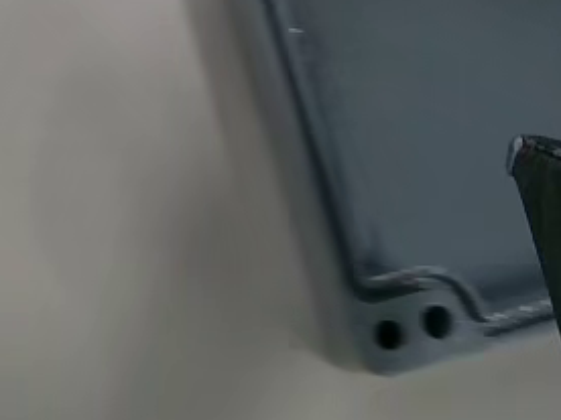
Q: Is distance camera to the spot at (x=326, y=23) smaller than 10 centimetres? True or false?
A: False.
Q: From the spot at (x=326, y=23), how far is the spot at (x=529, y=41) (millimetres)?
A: About 40 millimetres apart.
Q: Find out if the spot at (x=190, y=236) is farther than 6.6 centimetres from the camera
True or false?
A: True.
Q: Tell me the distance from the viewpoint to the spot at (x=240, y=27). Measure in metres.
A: 0.143 metres.
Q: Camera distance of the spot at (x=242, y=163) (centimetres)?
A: 13.8 centimetres or so.
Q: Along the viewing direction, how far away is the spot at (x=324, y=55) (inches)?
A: Its depth is about 5.6 inches.
